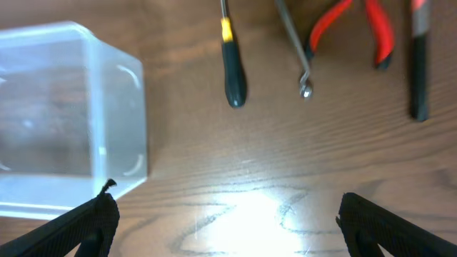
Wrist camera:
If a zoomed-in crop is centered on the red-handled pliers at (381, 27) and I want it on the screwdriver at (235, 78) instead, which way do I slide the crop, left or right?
Left.
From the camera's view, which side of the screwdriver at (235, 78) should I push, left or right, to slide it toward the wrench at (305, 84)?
Left.
